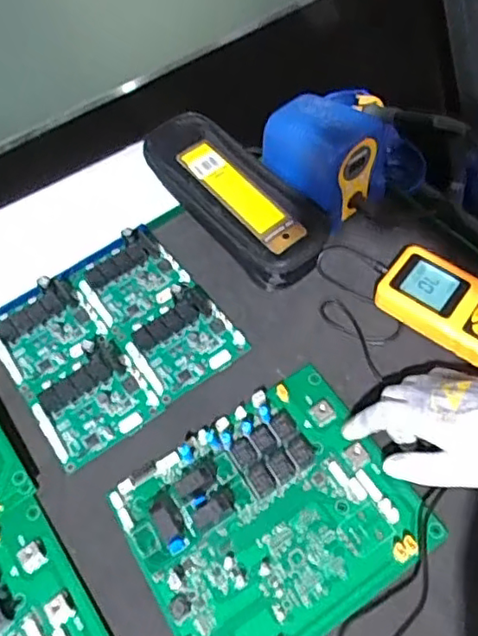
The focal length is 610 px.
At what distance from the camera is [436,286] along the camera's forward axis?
0.55m

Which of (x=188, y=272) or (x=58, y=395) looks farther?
(x=188, y=272)

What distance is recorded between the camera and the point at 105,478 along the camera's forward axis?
0.51 meters

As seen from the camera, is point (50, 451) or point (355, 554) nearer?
point (355, 554)

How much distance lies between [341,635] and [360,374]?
0.20m

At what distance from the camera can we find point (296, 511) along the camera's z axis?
0.48m

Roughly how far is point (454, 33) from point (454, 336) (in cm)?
68.0

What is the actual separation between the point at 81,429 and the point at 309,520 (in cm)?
20.4

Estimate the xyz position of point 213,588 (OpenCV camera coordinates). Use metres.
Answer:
(-0.019, 0.195, 0.459)

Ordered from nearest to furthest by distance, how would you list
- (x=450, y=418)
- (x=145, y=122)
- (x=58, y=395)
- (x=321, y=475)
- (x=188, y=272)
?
(x=450, y=418) < (x=321, y=475) < (x=58, y=395) < (x=188, y=272) < (x=145, y=122)

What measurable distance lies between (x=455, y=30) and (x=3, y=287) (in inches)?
32.74

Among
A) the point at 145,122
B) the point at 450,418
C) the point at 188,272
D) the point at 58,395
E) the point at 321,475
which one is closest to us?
the point at 450,418

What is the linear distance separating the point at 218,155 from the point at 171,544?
1.223 feet

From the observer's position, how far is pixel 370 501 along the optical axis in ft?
1.57

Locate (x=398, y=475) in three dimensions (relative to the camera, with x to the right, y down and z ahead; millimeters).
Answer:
(120, 118, 469)

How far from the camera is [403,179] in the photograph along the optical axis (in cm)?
68.8

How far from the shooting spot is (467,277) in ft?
1.80

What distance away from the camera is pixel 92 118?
946mm

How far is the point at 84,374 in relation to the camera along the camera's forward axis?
553 mm

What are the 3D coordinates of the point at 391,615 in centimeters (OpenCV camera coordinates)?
(10.6, 20.6, 44.0)

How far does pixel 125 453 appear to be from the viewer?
1.703 feet

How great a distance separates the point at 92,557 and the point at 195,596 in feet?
0.28

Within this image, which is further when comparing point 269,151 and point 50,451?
point 269,151
